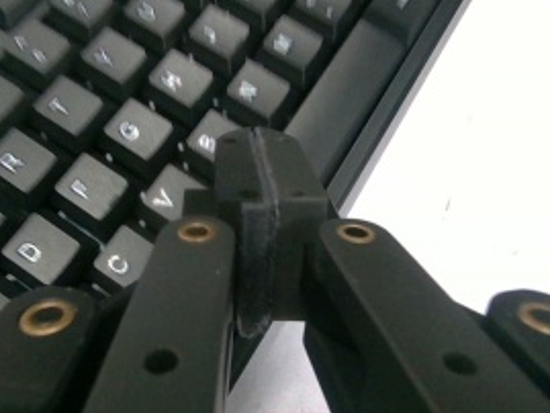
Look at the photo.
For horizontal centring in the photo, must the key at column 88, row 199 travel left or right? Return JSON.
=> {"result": "right"}
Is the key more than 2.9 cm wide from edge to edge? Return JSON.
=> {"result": false}
